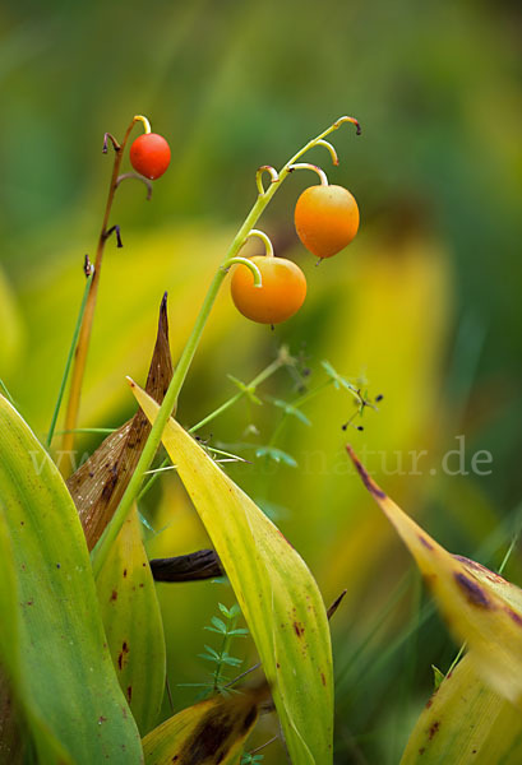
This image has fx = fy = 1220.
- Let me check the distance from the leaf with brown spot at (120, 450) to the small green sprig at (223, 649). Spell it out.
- four centimetres
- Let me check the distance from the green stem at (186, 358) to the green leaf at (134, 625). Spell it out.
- five centimetres
